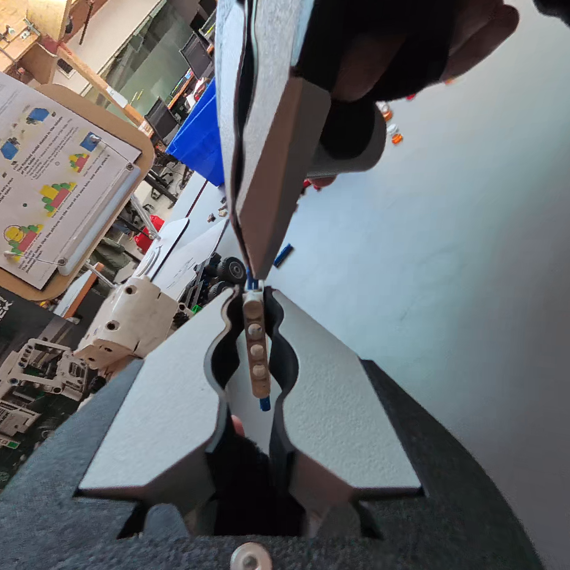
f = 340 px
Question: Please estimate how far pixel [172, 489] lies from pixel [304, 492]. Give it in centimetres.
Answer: roughly 2.7 cm

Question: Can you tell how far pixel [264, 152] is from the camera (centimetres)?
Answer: roughly 11.7 cm

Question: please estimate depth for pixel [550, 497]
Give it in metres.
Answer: roughly 0.106 m

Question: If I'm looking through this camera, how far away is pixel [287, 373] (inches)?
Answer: roughly 3.9 in

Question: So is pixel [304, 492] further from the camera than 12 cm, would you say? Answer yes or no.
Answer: no

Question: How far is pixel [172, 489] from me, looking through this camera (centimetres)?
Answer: roughly 5.8 cm

